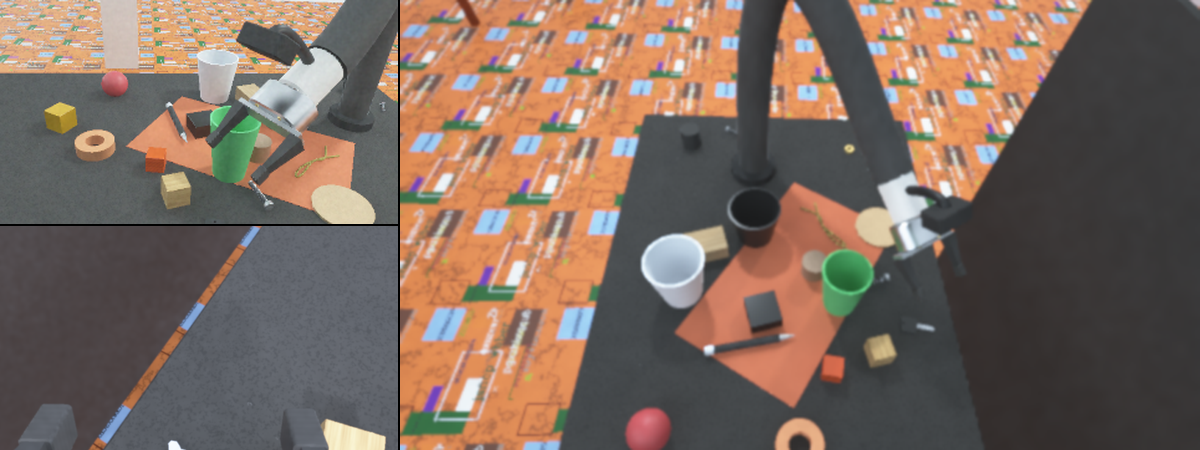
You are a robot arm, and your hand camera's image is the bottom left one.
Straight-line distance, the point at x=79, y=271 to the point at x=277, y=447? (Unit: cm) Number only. 45.9
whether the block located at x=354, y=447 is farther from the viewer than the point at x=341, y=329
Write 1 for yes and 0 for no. 0
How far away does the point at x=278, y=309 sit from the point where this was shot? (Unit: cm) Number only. 28.9
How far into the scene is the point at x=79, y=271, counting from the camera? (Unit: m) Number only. 0.581
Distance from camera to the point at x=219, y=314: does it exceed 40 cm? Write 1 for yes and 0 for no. 0
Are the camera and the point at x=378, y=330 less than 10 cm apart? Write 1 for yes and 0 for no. 0
